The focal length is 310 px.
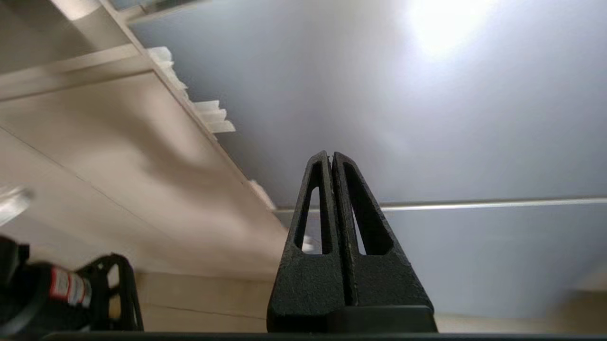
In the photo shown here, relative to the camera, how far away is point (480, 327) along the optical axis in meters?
0.982
